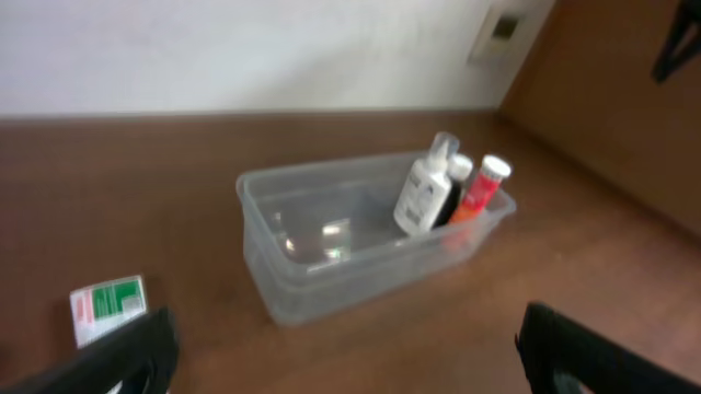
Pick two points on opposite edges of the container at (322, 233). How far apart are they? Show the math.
Actual size: about 15.8 cm
Edge pixels: (370, 158), (387, 290)
Size in pixels = sqrt((387 - 370)^2 + (290 - 158)^2) = 133 px
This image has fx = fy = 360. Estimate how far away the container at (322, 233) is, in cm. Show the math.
Depth = focal length * actual size / size in pixels = 360 * 15.8 / 133 = 42.8 cm
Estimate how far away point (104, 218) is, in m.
0.391
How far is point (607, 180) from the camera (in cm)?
85.9
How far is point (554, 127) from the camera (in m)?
0.960
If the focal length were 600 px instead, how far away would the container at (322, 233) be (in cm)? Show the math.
Depth = focal length * actual size / size in pixels = 600 * 15.8 / 133 = 71.3 cm
